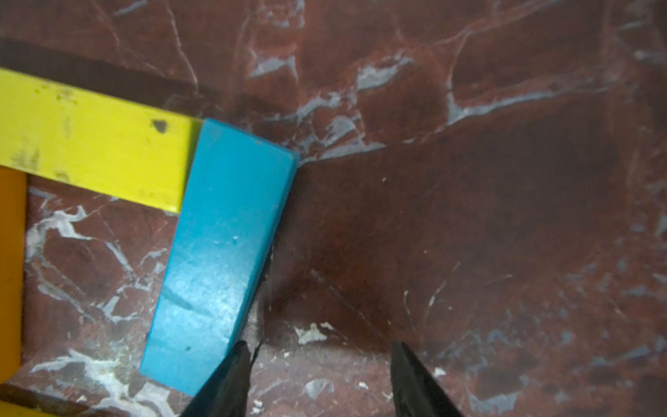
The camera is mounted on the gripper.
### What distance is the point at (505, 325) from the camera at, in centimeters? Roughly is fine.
About 10 cm

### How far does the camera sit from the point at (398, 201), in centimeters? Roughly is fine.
About 9 cm

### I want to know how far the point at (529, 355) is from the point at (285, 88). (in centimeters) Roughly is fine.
About 13 cm

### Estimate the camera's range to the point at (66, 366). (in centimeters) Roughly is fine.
About 11 cm

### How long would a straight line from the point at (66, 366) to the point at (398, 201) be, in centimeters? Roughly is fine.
About 16 cm

